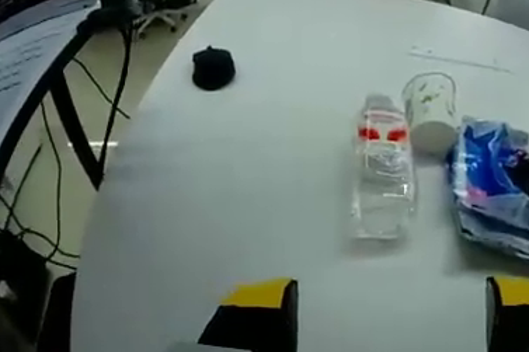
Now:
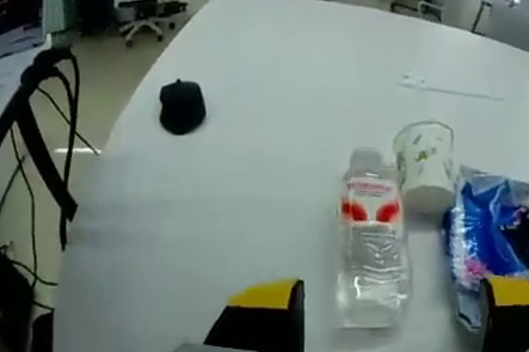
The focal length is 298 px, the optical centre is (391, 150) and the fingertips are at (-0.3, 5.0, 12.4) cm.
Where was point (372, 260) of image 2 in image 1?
[382, 180]
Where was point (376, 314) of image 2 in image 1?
[386, 227]
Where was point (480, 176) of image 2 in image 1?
[480, 121]
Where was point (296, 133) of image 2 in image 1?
[316, 88]
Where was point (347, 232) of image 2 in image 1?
[361, 157]
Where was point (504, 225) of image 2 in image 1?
[503, 162]
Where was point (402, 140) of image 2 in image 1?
[409, 90]
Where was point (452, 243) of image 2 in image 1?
[455, 172]
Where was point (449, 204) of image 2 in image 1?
[452, 142]
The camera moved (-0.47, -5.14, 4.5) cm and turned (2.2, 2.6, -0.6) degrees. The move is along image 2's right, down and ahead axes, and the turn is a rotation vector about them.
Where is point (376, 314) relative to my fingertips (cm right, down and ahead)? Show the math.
Match in image 1: (386, 227)
Lens distortion: too large to triangulate
Depth by eye: about 19.3 cm
Right of the camera: about -1.1 cm
Down from the camera: about 12.0 cm
Offset = (right, down, depth) - fingertips = (-1.1, 12.0, 19.3) - (-0.3, 5.0, 12.4) = (-0.8, 7.0, 6.9) cm
If I closed now, would that point be between the fingertips? no
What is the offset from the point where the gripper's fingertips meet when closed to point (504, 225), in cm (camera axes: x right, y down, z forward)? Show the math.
Match in image 1: (503, 162)
Lens distortion: too large to triangulate
Depth by eye: about 29.6 cm
Right of the camera: about 12.1 cm
Down from the camera: about 8.0 cm
Offset = (right, down, depth) - fingertips = (12.1, 8.0, 29.6) - (-0.3, 5.0, 12.4) = (12.4, 3.0, 17.2) cm
If I closed now, would that point be between the fingertips? no
